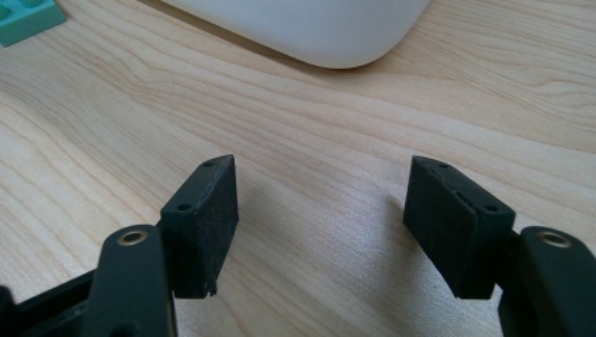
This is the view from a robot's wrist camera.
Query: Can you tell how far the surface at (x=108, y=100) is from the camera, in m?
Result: Roughly 0.132 m
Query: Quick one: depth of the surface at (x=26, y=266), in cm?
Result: Roughly 9.8 cm
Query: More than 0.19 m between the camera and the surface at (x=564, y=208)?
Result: Nope
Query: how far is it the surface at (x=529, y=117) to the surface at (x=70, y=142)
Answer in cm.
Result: Roughly 18.9 cm
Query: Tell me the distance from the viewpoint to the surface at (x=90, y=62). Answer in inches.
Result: Roughly 5.6 in
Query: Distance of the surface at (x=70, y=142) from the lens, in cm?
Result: Roughly 12.1 cm
